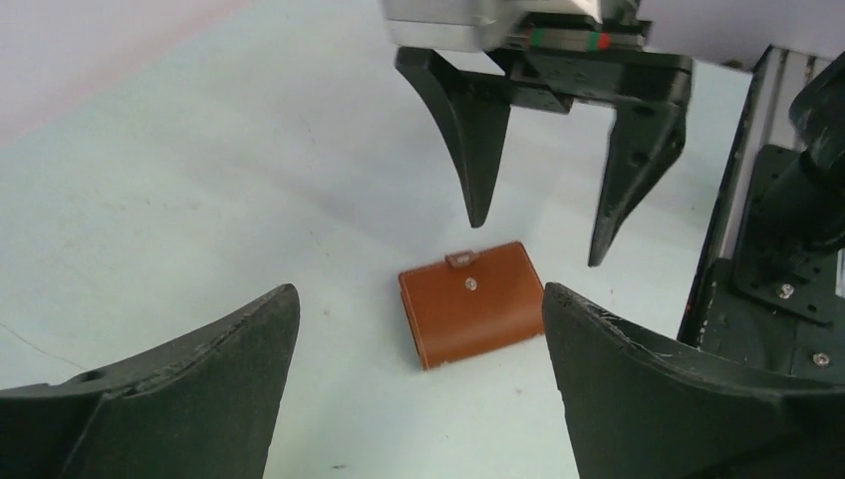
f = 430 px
Q1. Can I get the width of the card holder at (470, 304)?
A1. 0.104m

Q2. Tell me the distance between the camera and the card holder at (470, 304).
A2. 0.320m

